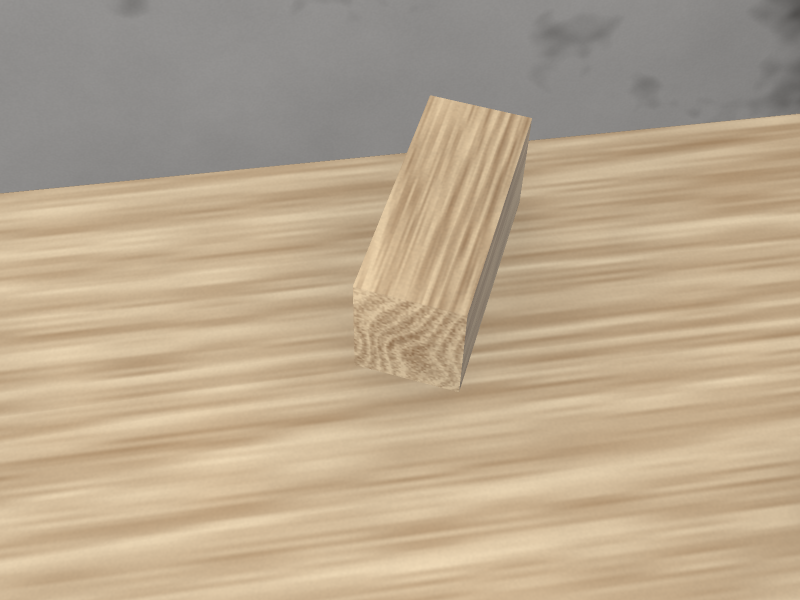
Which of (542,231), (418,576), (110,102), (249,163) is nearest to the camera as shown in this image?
(418,576)

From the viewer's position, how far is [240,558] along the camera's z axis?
0.780 feet

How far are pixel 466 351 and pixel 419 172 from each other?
0.040 m

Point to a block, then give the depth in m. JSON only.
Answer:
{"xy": [440, 243], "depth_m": 0.249}

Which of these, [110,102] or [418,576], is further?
[110,102]

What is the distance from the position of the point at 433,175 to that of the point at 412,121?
11.2cm

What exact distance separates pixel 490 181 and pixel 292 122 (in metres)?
0.117

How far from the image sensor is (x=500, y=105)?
36.8 cm

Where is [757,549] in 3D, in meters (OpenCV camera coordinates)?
(0.071, 0.050, 0.241)

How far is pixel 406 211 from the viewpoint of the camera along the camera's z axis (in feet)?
0.832

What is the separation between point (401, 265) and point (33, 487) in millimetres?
87

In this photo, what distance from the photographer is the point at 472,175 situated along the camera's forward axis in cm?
26.0

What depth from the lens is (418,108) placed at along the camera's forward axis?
36.4cm

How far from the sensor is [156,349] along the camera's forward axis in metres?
0.266

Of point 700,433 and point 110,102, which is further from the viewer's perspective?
point 110,102

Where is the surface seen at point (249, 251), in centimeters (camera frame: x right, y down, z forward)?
(-3.5, -1.1, 28.3)

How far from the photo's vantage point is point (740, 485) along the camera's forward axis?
0.249 meters

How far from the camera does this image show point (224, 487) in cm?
24.7
